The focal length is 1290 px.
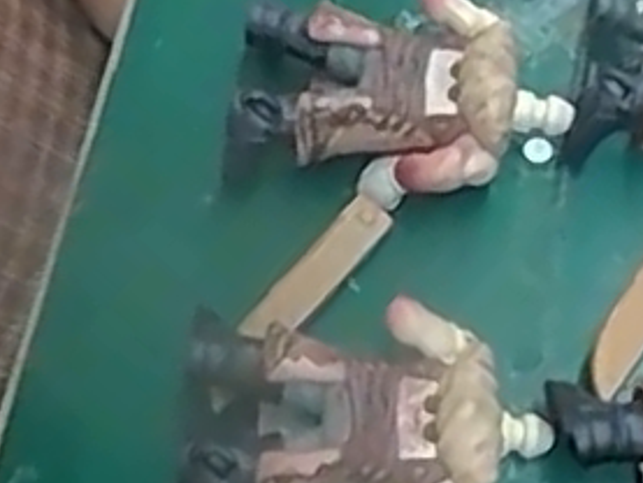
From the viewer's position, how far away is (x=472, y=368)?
0.20 metres

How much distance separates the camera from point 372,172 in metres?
0.23

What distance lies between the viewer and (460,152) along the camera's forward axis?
223mm

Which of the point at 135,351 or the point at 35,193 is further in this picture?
the point at 35,193

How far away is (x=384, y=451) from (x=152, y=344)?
50 millimetres

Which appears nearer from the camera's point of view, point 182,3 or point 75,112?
point 182,3

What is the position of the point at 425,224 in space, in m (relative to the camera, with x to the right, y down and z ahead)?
(0.019, -0.003, 0.235)

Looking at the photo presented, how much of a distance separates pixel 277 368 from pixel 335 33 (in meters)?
0.06

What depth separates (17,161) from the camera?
382 millimetres

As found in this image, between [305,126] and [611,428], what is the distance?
73 millimetres

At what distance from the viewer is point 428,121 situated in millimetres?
224

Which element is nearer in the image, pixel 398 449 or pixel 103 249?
pixel 398 449

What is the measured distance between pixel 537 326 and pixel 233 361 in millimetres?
55

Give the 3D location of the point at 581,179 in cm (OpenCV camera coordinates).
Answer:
(4.8, -1.1, 23.6)

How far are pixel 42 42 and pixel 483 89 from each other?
8.43 inches

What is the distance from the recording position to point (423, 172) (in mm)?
225

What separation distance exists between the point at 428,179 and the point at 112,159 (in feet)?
0.20

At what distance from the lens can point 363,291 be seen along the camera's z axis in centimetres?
23.2

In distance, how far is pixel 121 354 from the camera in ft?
0.76

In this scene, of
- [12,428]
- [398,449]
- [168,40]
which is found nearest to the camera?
[398,449]

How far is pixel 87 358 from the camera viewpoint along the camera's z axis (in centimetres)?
23.0

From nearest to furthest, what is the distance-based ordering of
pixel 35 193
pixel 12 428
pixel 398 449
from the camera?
pixel 398 449, pixel 12 428, pixel 35 193

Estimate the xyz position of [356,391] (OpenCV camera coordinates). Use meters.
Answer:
(0.006, 0.024, 0.205)
